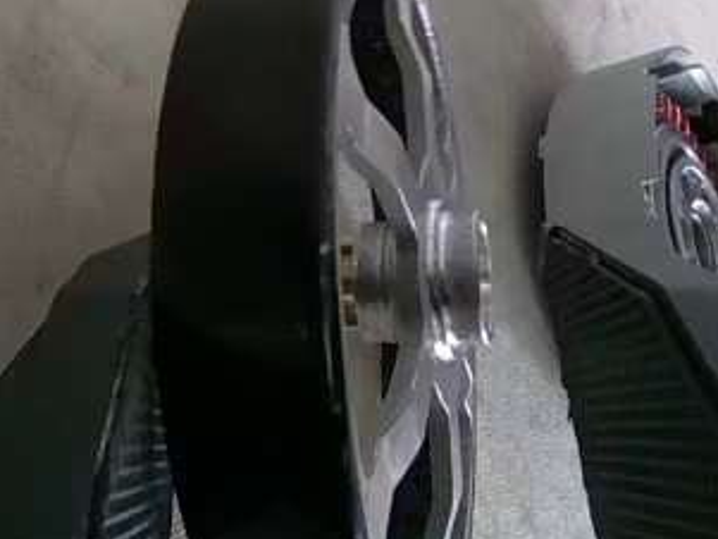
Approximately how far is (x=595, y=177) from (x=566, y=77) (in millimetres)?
59

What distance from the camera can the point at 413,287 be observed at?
0.091 m

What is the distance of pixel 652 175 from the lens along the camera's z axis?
7.28 inches

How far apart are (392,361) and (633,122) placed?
0.116 m

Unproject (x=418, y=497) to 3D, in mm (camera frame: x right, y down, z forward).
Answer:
(7, 26, 112)

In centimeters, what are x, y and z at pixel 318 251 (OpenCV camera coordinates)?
(-0.3, -0.1, 7.0)

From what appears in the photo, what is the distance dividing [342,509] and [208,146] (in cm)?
3.0

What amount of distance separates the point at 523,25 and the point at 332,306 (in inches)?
6.68

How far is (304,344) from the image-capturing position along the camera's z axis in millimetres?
71

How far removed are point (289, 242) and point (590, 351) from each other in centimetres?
3.9

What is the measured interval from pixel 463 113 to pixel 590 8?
0.294 ft

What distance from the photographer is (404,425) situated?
0.093m

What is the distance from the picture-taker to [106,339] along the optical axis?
0.076 m

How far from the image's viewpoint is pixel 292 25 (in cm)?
7.9

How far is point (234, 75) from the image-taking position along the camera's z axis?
78 millimetres

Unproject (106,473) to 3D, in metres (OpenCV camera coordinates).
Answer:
(-0.017, 0.014, 0.064)

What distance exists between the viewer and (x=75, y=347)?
0.250ft

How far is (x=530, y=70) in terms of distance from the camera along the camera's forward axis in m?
0.223

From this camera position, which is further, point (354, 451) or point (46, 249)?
point (46, 249)
